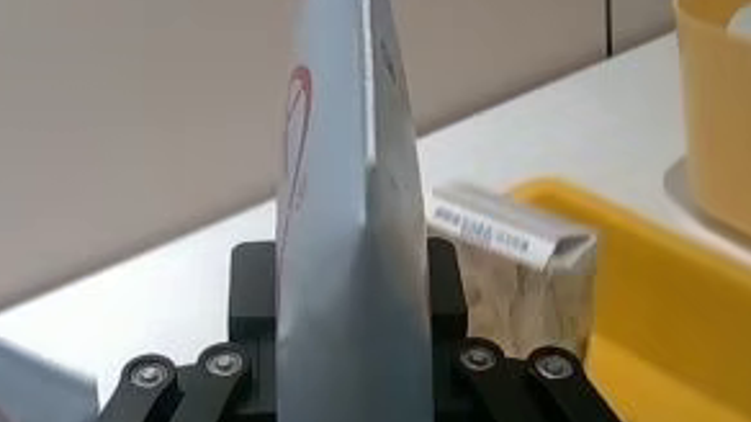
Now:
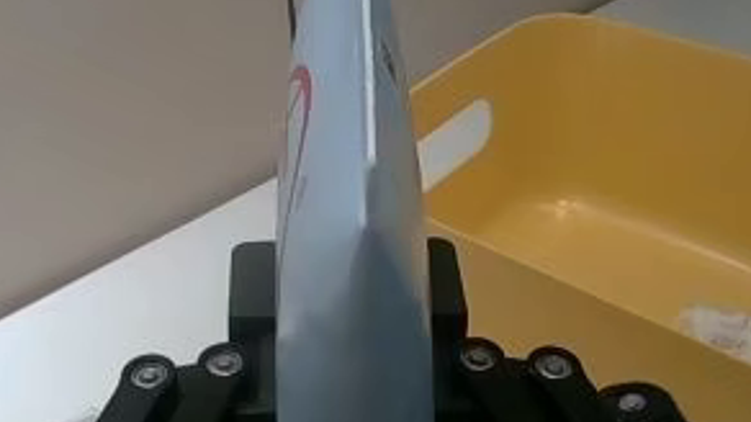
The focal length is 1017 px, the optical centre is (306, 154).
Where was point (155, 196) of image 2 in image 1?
[475, 76]
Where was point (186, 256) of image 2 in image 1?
[503, 131]
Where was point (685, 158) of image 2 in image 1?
out of view
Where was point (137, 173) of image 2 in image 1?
[462, 51]
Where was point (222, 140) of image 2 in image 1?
[538, 29]
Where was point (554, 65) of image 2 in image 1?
out of view
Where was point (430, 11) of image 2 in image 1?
out of view
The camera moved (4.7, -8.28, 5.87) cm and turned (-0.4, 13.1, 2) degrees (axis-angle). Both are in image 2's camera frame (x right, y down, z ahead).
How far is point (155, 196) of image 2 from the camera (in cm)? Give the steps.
Match in image 1: (475, 76)
Lens distortion: small
Without the rotation = (475, 76) rotated by (0.4, -13.1, -2) degrees = (238, 68)
Disparity in y = 68 − 196 = -128 px
Pixels from centre = 68 − 154 = -86 px
Depth = (focal length × move down − pixels from centre × move ahead) ÷ disparity = (1017 × (-8.28) − (-86) × 5.87) ÷ (-128) = (-8420.76 − (-504.82)) ÷ (-128) = -7915.94 ÷ (-128) = 61.8 cm
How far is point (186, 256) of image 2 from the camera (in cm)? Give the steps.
Match in image 1: (503, 131)
Lens distortion: small
Without the rotation = (503, 131) rotated by (0.4, -13.1, -2) degrees = (267, 122)
Disparity in y = 122 − 256 = -134 px
Pixels from centre = 122 − 154 = -32 px
Depth = (focal length × move down − pixels from centre × move ahead) ÷ disparity = (1017 × (-8.28) − (-32) × 5.87) ÷ (-134) = (-8420.76 − (-187.84)) ÷ (-134) = -8232.92 ÷ (-134) = 61.4 cm
